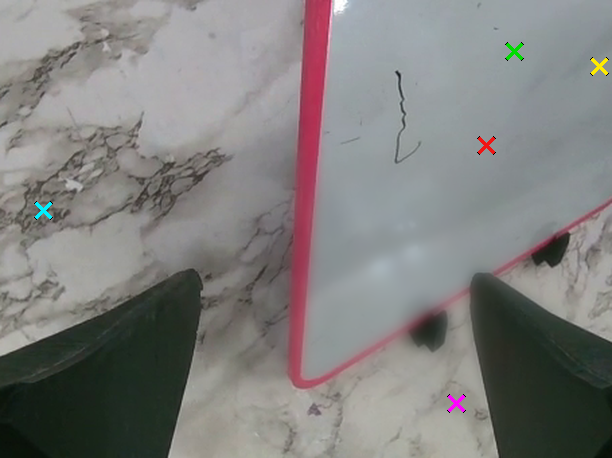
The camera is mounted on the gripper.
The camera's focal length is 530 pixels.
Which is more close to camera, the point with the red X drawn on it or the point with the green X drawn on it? Comparing the point with the red X drawn on it and the point with the green X drawn on it, the smaller distance from the camera belongs to the point with the green X drawn on it.
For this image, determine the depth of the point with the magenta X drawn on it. Looking through the camera, the point with the magenta X drawn on it is about 380 millimetres away.
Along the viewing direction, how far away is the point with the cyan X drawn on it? From the lens, the point with the cyan X drawn on it is about 298 millimetres away.
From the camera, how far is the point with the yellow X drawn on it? Relative to the camera, the point with the yellow X drawn on it sits at a depth of 263 millimetres.
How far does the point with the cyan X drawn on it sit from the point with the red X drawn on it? From the point with the red X drawn on it to the point with the cyan X drawn on it it is 236 millimetres.
